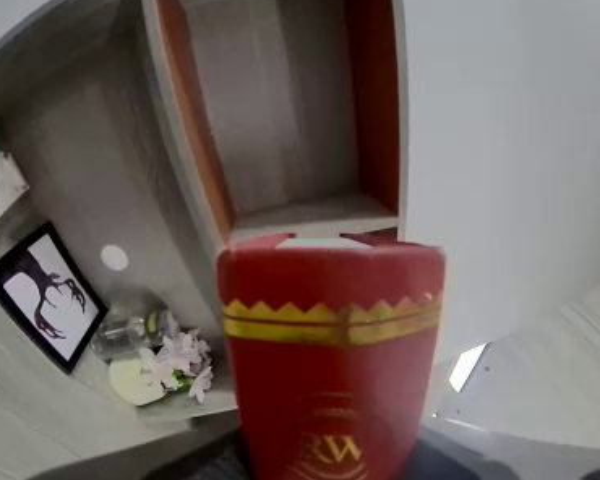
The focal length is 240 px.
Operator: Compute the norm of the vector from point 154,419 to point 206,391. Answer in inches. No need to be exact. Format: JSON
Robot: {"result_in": 5}
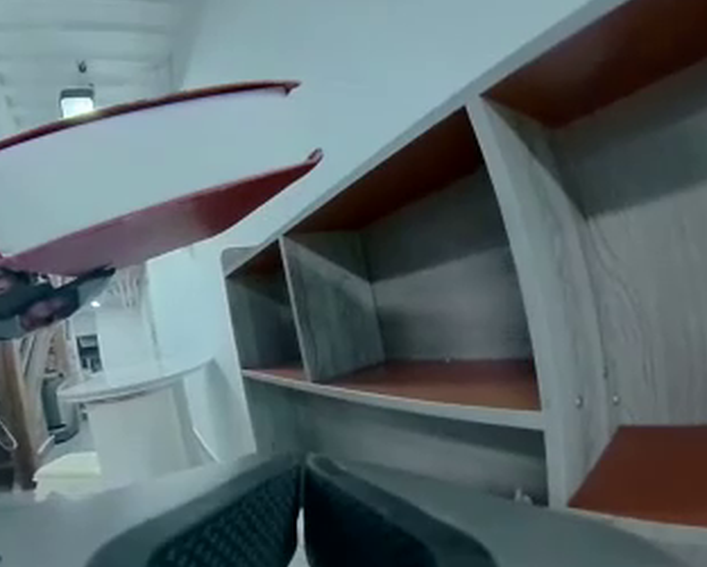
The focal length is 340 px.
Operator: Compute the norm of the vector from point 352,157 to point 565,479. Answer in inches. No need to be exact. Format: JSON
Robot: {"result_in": 20}
